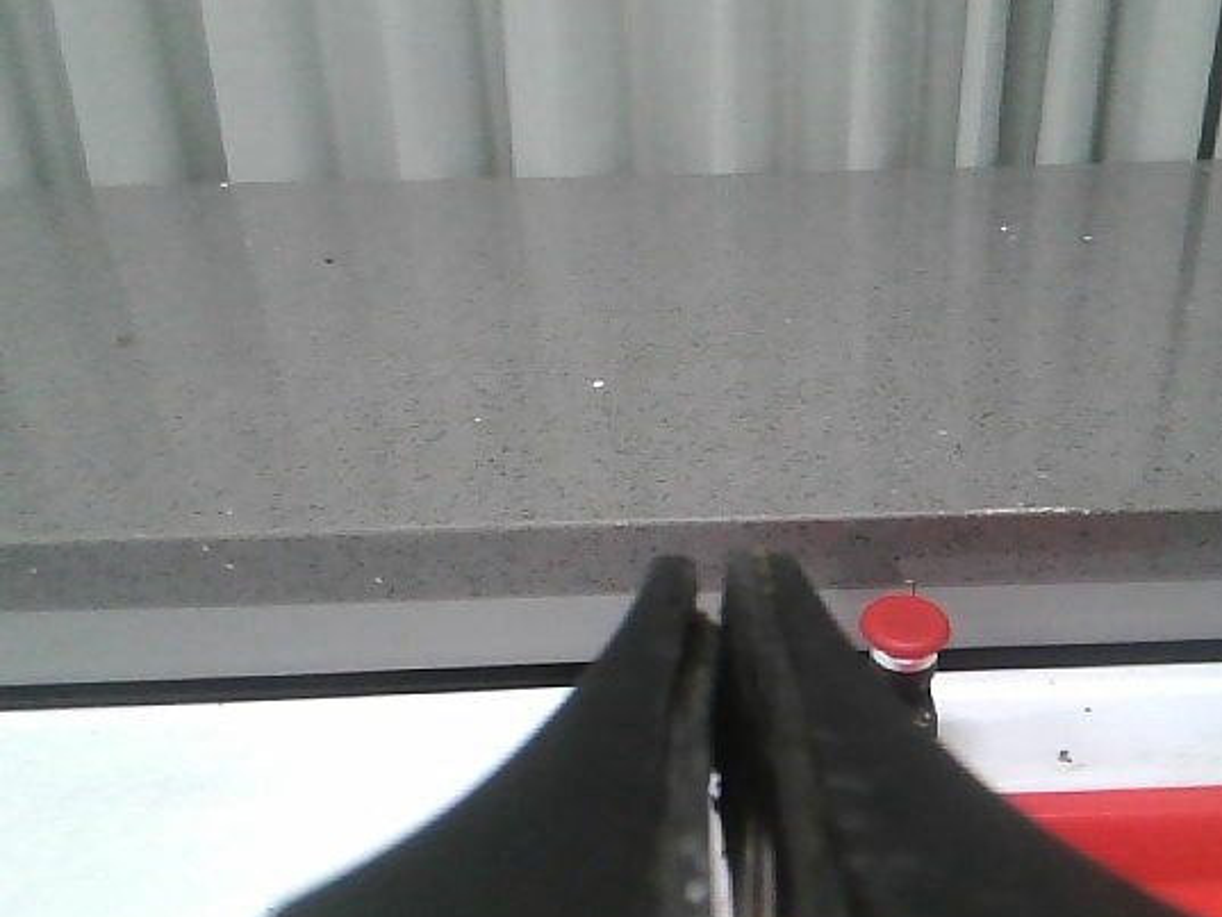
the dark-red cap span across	38 mm
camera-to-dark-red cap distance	487 mm
